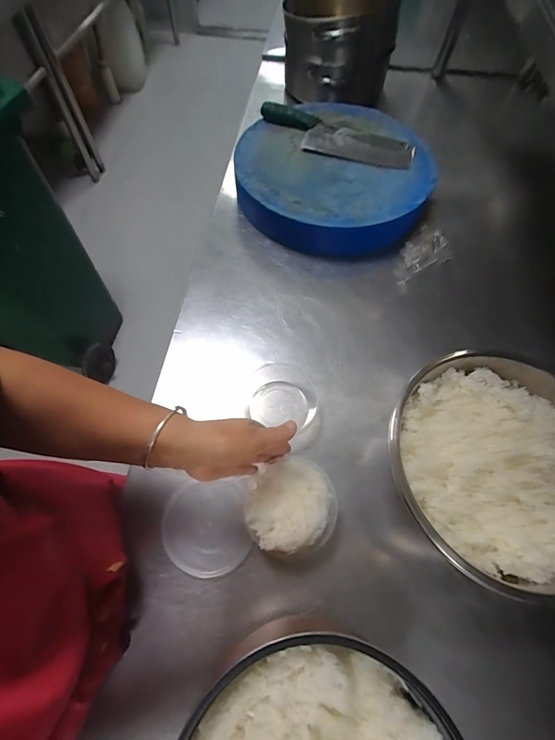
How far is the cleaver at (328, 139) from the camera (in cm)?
74.1
